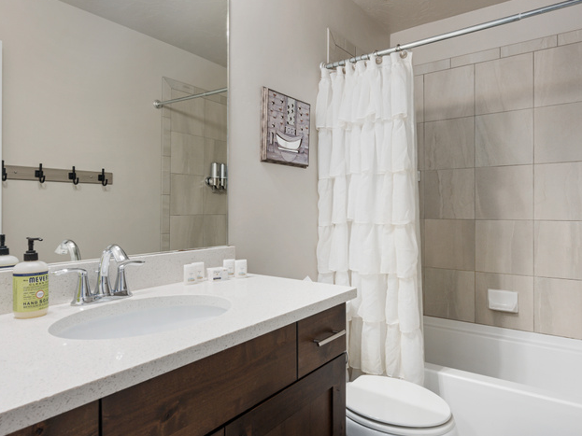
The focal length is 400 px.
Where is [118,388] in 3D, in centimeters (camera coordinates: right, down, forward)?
(-27, 27, 64)

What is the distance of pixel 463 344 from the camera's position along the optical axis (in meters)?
2.39

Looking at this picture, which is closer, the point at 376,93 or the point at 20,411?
the point at 20,411

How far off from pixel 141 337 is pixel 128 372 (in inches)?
5.8

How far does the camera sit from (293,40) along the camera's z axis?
192 cm

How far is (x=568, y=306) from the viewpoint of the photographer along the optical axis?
216cm

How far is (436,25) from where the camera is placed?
8.61 ft

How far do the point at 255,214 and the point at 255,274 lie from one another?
256 mm

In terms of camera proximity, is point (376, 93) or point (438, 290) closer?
point (376, 93)

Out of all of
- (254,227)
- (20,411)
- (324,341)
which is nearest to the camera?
(20,411)

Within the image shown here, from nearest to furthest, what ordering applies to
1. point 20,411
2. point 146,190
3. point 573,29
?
point 20,411 → point 146,190 → point 573,29

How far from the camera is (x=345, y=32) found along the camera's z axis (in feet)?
7.59

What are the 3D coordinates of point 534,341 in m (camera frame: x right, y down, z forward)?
(1.39, 0.70, 2.19)

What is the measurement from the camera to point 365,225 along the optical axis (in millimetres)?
1874

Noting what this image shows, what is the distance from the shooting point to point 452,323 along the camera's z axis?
248 cm

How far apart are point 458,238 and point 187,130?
73.5 inches

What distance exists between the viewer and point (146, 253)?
133 centimetres

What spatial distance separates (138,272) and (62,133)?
46cm

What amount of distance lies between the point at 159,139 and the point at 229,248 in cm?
48

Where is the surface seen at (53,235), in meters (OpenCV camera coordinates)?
(-0.64, 0.05, 1.12)

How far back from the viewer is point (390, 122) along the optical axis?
5.91 ft

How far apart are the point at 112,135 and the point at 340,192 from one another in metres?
1.07

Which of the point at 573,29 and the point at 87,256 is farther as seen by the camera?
the point at 573,29
